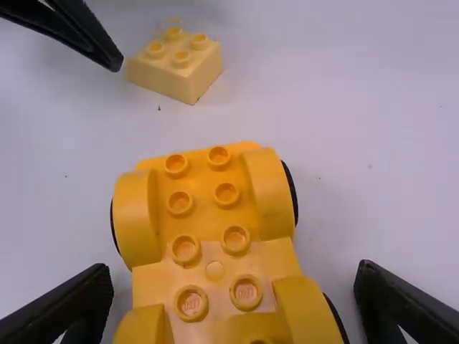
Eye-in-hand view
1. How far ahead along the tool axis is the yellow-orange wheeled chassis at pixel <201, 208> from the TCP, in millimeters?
8 millimeters
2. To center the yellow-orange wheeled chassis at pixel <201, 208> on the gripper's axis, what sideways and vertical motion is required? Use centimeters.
Left: 1.0 centimeters / up: 2.3 centimeters
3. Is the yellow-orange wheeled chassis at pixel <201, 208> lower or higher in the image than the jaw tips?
Higher
